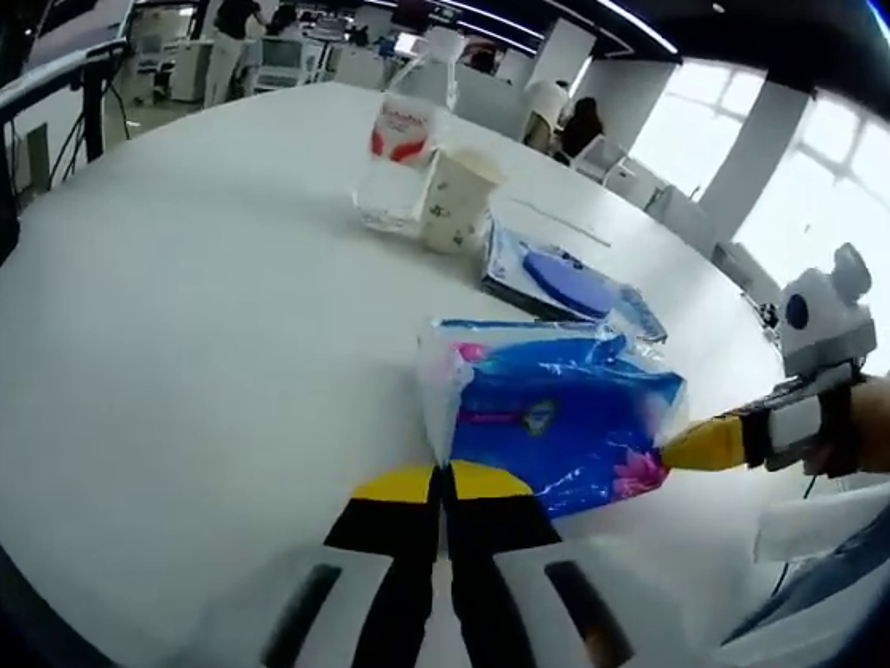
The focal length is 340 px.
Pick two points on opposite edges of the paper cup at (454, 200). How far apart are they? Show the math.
True size ≈ 5.1 cm
Opposite edges: (426, 191), (485, 211)
Size in the image = √((485 - 426)² + (211 - 191)²) = 62 px
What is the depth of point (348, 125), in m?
0.500
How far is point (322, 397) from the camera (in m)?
0.160
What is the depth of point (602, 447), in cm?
13.9
